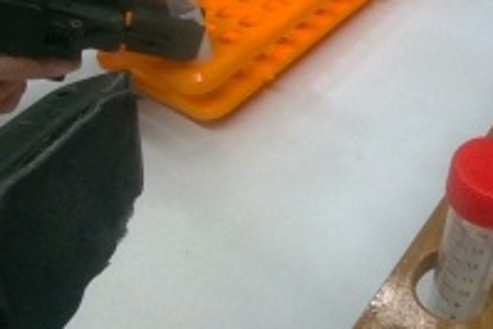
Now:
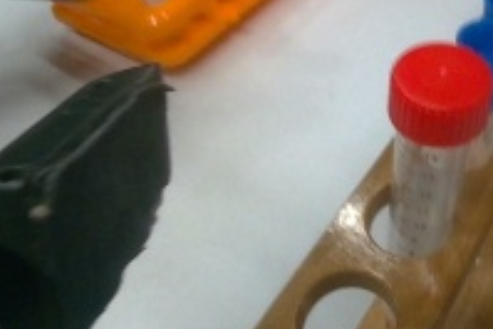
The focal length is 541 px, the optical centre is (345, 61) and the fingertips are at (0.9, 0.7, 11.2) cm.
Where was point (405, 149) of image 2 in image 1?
[458, 225]
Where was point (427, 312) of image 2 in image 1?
out of view
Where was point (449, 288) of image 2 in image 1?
out of view
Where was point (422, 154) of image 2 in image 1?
[473, 232]
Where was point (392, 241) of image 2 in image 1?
[436, 304]
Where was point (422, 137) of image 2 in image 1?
[477, 219]
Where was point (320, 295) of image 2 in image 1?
out of view
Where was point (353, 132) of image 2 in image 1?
[379, 193]
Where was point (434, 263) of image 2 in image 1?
[474, 328]
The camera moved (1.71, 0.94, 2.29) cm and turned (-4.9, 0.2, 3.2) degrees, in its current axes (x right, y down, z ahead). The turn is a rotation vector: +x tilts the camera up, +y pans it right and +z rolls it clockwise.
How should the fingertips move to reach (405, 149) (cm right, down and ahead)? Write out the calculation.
Match in image 1: (458, 225)
Lens distortion: small
With the camera's turn undone = (458, 225) rotated by (4.9, -0.2, -3.2) degrees = (461, 169)
Parallax in x = 461 - 405 = 56 px
Pixels from centre = 461 - 345 = 116 px
Depth = (focal length · move right - pixels from centre · move ahead) / parallax = (541 · 1.71 - 116 · 2.29) / 56 = (925.11 - 265.64) / 56 = 659.47 / 56 = 11.8 cm
Right of the camera = (x - centre x) · depth / focal length = (405 - 345) · 11.8 / 541 = 1.3 cm
Down from the camera = (y - centre y) · depth / focal length = (149 - 61) · 11.8 / 541 = 1.9 cm
From the fingertips = (right, down, depth) - fingertips = (1.3, 1.9, 11.8) - (0.9, 0.7, 11.2) = (0.4, 1.2, 0.6) cm
Between the fingers? maybe
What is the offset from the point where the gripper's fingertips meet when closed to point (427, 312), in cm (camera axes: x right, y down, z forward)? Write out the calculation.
Match in image 1: out of view, so can't triangulate
Depth by eye ≈ 11.9 cm
Right of the camera = (x - centre x) · depth / focal length = (427 - 345) · 11.9 / 541 = 1.8 cm
Down from the camera = (y - centre y) · depth / focal length = (312 - 61) · 11.9 / 541 = 5.5 cm
From the fingertips = (right, down, depth) - fingertips = (1.8, 5.5, 11.9) - (0.9, 0.7, 11.2) = (0.9, 4.8, 0.7) cm
Between the fingers? no
